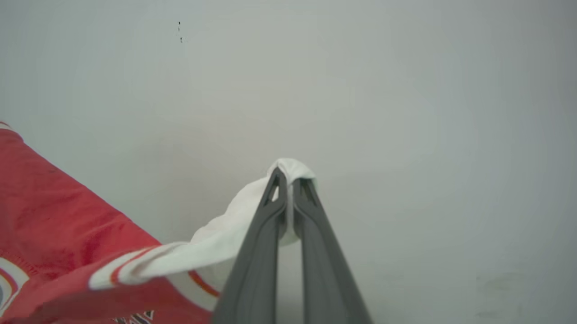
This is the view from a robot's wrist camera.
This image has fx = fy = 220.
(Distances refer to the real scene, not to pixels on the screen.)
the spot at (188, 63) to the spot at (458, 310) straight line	73.7 centimeters
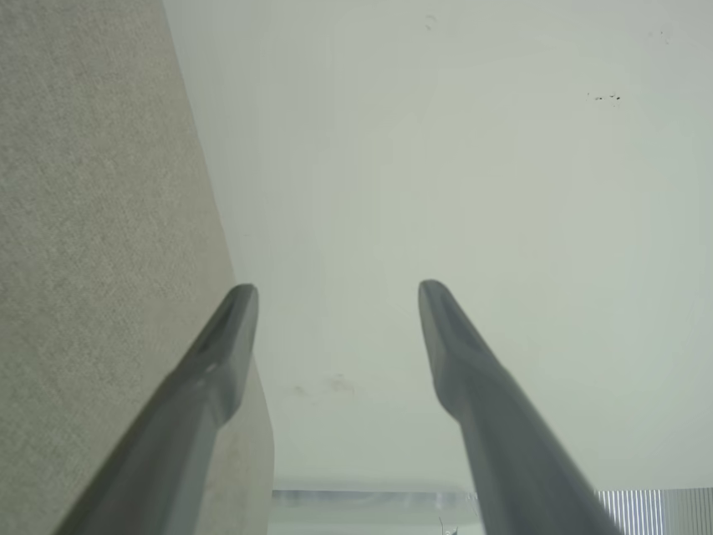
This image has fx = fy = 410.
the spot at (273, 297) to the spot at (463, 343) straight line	70.2 centimeters
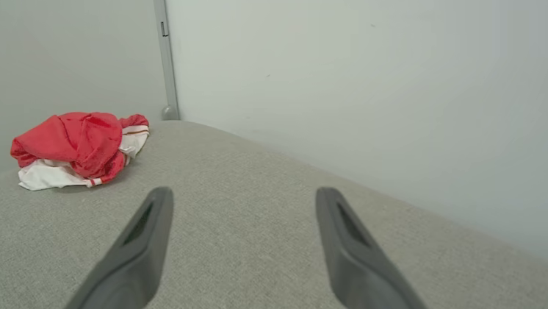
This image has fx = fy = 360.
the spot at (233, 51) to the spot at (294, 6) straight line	18.9 centimeters
